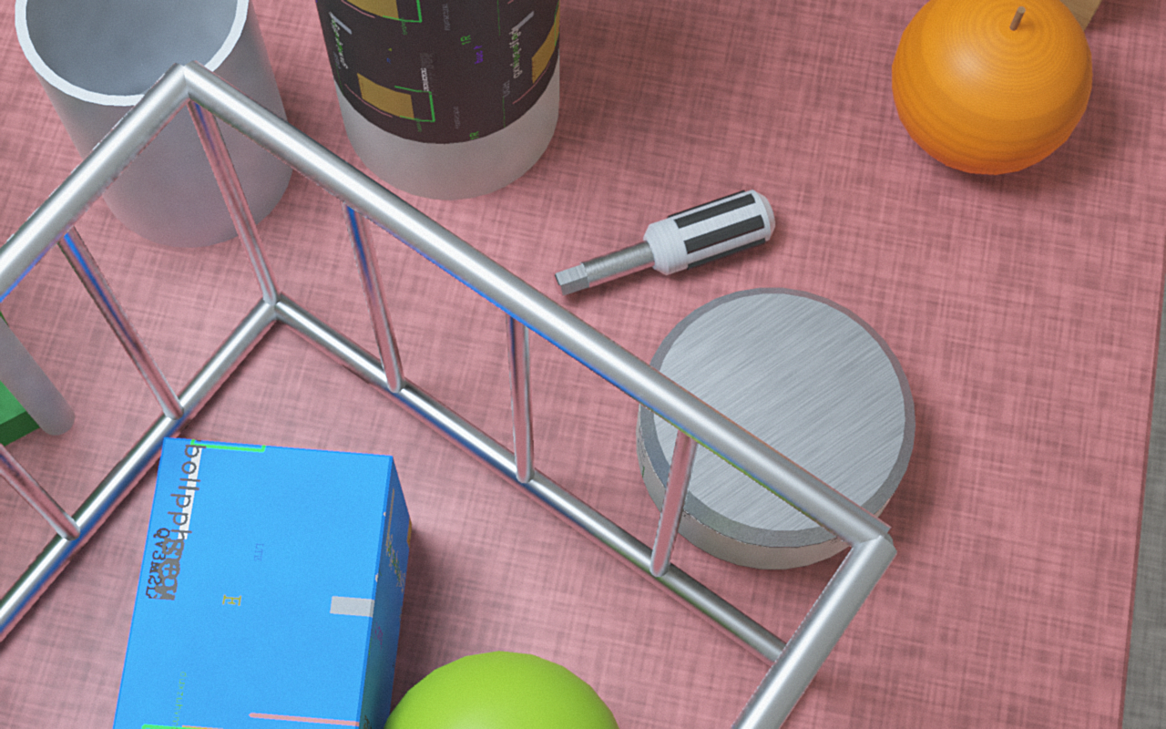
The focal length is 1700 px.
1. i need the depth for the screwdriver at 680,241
Approx. 0.559 meters
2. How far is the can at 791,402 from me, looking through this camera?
Approx. 0.521 meters
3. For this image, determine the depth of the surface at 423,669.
Approx. 0.524 meters
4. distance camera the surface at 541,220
Approx. 0.581 meters
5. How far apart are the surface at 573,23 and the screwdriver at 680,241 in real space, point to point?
Approx. 0.103 meters
